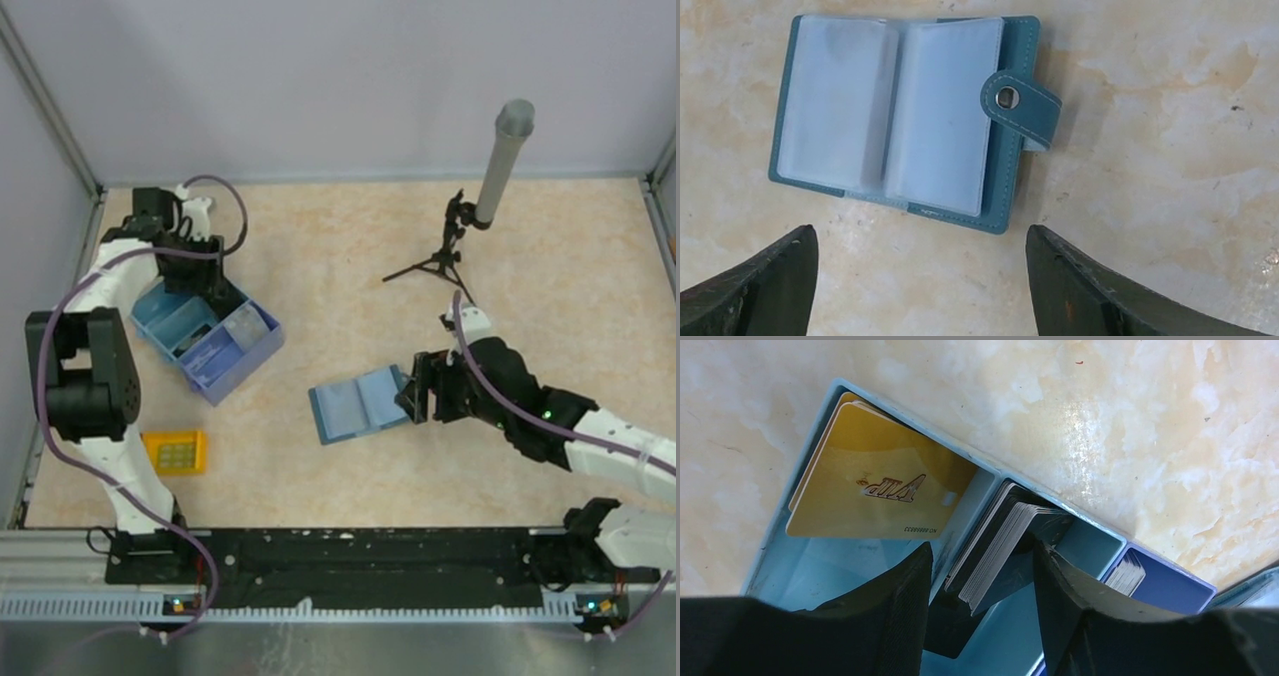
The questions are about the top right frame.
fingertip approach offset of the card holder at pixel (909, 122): 10.1 centimetres.
